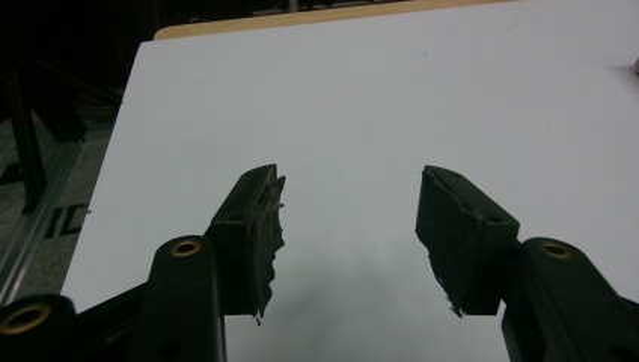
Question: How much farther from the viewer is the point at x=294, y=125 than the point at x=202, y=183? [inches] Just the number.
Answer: 1.6

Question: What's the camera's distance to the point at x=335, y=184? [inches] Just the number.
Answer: 8.5

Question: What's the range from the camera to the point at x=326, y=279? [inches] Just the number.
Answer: 6.7

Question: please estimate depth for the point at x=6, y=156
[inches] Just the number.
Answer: 47.6

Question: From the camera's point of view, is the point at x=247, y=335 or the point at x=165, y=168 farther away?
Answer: point at x=165, y=168

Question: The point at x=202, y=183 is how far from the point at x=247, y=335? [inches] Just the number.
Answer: 4.3

